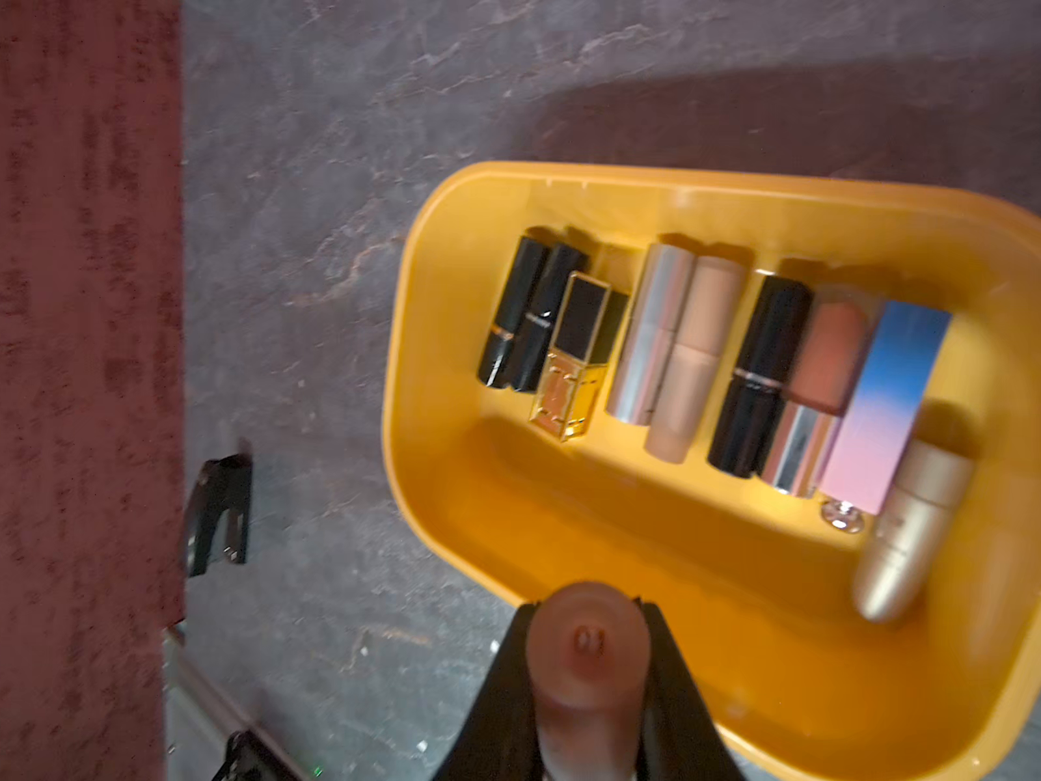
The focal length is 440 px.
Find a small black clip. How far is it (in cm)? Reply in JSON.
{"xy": [223, 483], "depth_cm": 40.8}
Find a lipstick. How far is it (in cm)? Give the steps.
Position in the image: (752, 399)
Edge pixels: (734, 369), (782, 383)
Span in the image = sqrt((782 - 734)**2 + (383 - 369)**2) = 50 px
Actual span ~ 1.9 cm
Distance = focal length * actual span / span in the image = 440 * 1.9 / 50 = 16.7 cm
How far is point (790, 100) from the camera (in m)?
0.182
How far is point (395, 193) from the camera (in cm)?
30.6
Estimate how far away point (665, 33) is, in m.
0.207
